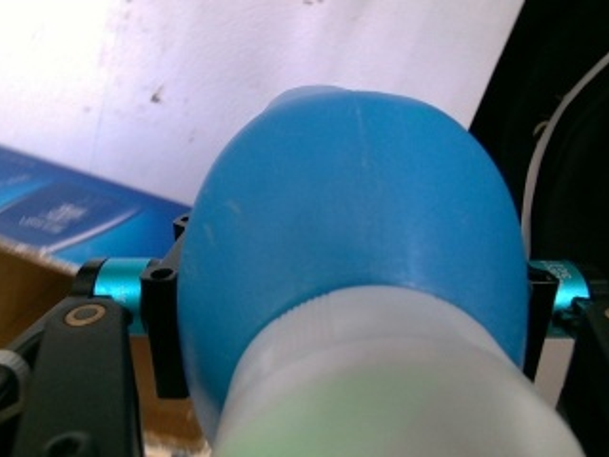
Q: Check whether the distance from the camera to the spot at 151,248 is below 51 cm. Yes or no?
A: Yes
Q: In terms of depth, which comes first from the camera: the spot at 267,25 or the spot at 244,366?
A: The spot at 244,366 is in front.
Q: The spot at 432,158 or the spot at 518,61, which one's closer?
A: The spot at 432,158, by the look of it.
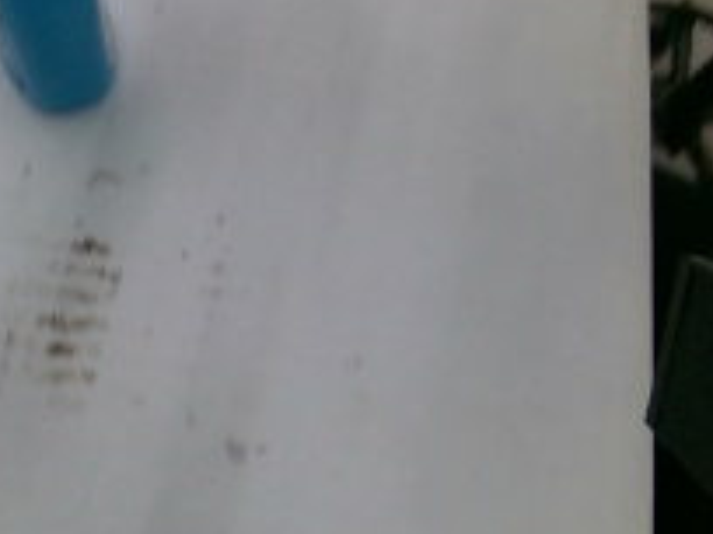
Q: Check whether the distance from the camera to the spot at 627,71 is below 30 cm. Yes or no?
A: No
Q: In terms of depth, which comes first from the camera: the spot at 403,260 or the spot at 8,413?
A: The spot at 8,413 is in front.
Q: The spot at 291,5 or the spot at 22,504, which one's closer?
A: The spot at 22,504, by the look of it.
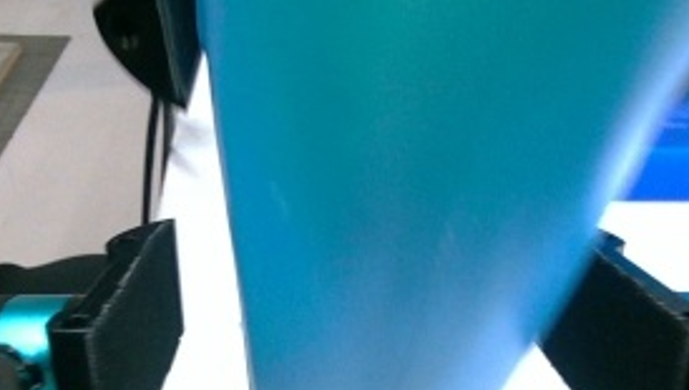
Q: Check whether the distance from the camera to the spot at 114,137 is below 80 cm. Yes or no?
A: No
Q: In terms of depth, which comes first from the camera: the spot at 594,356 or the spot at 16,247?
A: The spot at 594,356 is in front.
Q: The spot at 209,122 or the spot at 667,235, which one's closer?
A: The spot at 667,235, by the look of it.
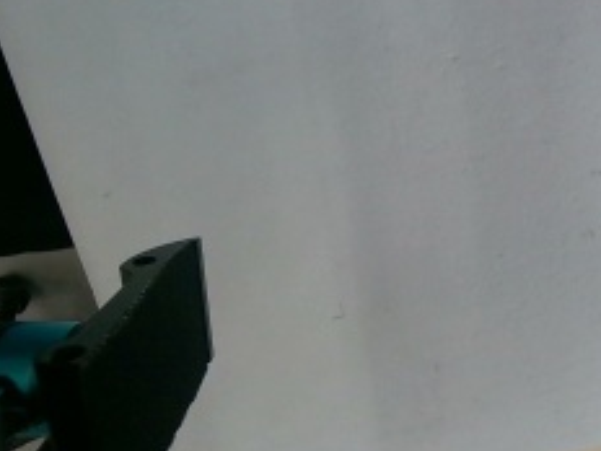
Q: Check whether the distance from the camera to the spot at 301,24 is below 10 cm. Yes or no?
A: No
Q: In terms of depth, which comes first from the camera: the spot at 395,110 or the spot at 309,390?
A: The spot at 395,110 is in front.
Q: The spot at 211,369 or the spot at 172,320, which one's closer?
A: The spot at 172,320, by the look of it.
